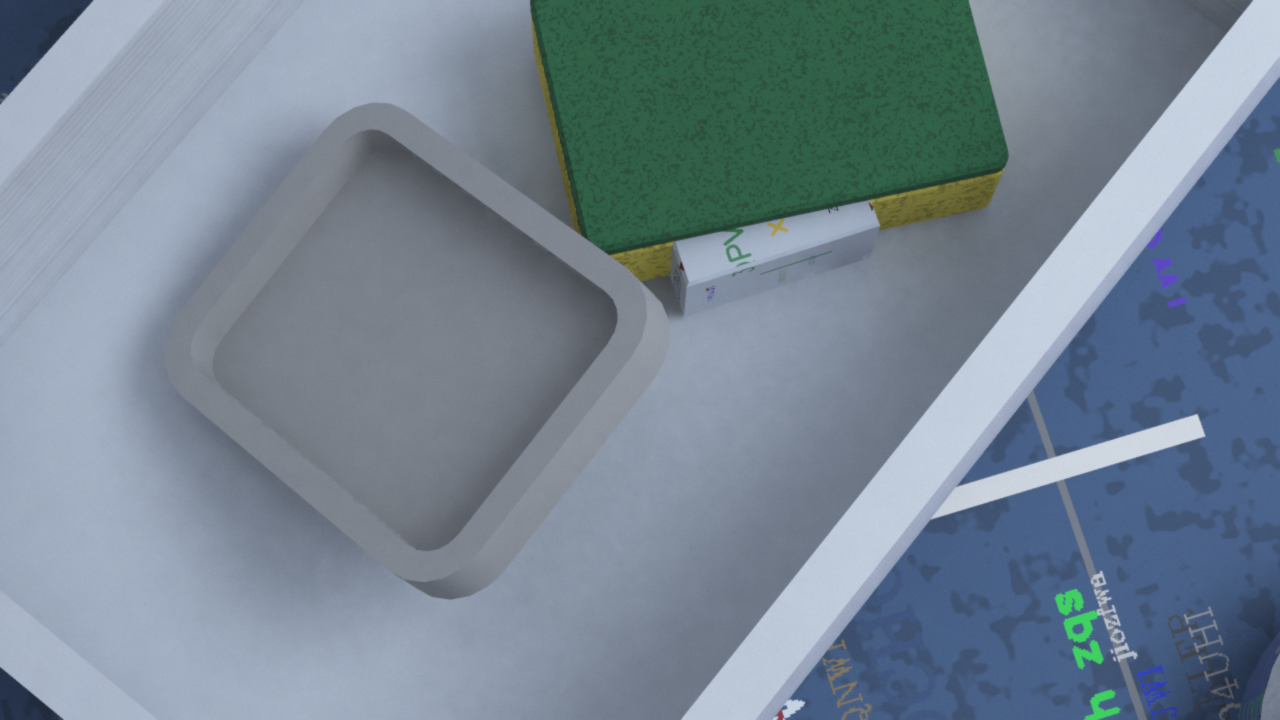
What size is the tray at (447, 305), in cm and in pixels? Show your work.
Physical span ≈ 8.0 cm
Edge pixels: (300, 494), (530, 200)
Span in the image = √((530 - 300)² + (494 - 200)²) = 373 px
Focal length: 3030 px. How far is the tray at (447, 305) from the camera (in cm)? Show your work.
Depth = focal length · physical span / span in the image = 3030 · 8.0 / 373 = 65.0 cm
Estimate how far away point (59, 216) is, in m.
0.664
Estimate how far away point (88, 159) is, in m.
0.656
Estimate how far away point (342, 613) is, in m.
0.674
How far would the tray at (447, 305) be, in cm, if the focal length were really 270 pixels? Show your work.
Depth = focal length · physical span / span in the image = 270 · 8.0 / 373 = 5.8 cm
